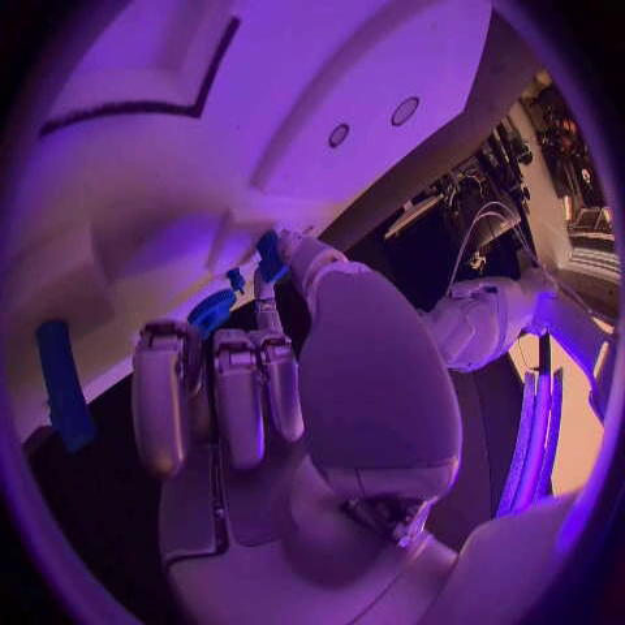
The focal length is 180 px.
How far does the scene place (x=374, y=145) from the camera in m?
0.10

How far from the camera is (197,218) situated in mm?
74

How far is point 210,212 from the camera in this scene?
77mm

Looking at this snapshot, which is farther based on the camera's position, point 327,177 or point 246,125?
point 327,177

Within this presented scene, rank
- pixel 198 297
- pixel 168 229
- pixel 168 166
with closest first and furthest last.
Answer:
pixel 168 166 → pixel 168 229 → pixel 198 297

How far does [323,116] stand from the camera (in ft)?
0.19

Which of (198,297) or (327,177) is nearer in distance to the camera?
(327,177)

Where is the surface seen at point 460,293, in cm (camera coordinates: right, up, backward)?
(21.4, 2.1, -19.1)

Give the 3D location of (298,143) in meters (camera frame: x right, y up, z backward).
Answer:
(-0.004, 0.062, -0.067)

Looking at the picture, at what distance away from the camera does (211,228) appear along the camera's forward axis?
0.287 ft

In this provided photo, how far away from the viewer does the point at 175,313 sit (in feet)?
0.45

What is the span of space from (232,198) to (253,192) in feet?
0.04

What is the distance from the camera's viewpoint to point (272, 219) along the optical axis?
0.12 m

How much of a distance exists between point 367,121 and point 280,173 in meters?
0.06

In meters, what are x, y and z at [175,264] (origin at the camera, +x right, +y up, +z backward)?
(-0.081, 0.023, -0.088)

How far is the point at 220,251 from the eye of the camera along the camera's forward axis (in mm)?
104

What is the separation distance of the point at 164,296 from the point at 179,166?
89 mm

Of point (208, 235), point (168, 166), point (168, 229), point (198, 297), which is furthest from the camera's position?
point (198, 297)

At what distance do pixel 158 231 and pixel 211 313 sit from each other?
12.8cm

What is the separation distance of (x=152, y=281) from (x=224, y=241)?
0.165 feet

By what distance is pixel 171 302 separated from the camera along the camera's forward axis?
0.389ft

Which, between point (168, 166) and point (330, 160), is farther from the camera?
point (330, 160)

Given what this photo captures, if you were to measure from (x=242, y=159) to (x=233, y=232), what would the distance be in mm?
40
